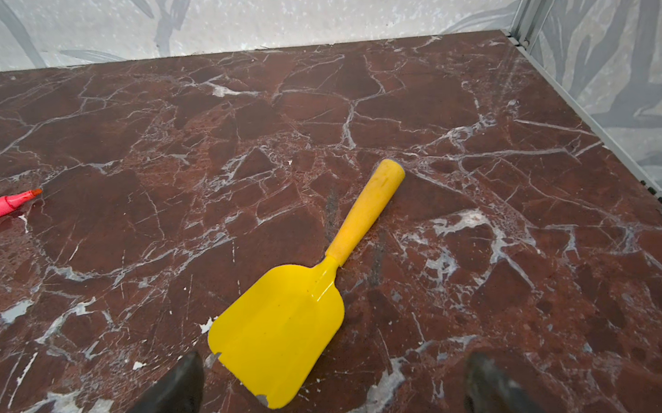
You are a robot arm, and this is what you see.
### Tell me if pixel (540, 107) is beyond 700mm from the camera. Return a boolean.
False

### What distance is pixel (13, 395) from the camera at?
Around 209mm

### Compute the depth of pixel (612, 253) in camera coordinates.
Around 253mm

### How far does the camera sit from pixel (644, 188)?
Around 289mm

